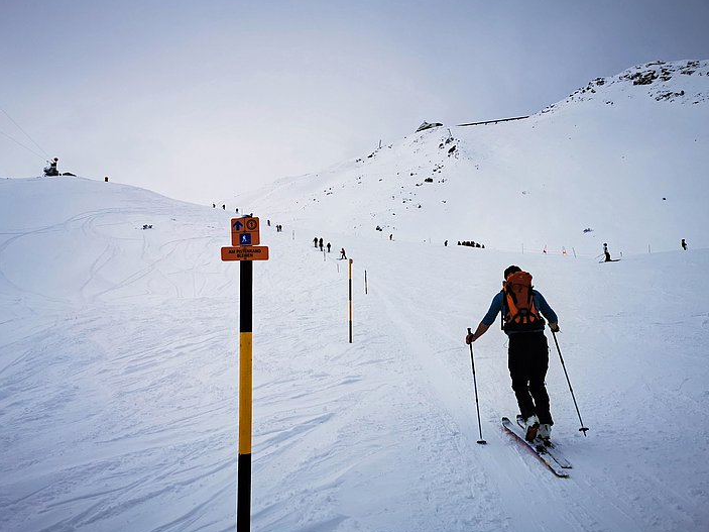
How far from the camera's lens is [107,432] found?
5.12m

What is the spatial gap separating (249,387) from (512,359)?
360cm

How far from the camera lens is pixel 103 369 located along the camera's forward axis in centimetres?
760

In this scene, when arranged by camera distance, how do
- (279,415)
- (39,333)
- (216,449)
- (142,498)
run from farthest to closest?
1. (39,333)
2. (279,415)
3. (216,449)
4. (142,498)

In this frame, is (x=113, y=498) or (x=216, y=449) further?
(x=216, y=449)

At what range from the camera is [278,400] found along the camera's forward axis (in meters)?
6.17

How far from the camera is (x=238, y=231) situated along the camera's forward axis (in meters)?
3.02

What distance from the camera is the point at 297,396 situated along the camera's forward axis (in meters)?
6.36

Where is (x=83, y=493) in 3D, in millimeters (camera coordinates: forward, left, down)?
(3834, 2965, 2484)

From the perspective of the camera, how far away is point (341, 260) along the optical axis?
25930 mm

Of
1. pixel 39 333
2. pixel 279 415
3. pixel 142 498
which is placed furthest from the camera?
pixel 39 333

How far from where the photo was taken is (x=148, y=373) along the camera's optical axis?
7.45 metres

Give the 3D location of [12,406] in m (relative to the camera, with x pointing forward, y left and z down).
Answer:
(5.89, 5.72, 2.35)

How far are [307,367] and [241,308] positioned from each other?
5.55 metres

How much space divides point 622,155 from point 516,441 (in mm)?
75533

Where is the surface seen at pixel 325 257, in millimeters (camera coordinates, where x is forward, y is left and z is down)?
(26391, 2181, -599)

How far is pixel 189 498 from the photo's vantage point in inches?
146

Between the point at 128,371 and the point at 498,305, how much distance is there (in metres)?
7.54

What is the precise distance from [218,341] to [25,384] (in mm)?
3946

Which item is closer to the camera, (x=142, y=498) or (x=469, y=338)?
(x=142, y=498)

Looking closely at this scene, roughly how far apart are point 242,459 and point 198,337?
8340mm

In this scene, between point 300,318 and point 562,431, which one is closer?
point 562,431

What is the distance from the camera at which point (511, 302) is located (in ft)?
15.6
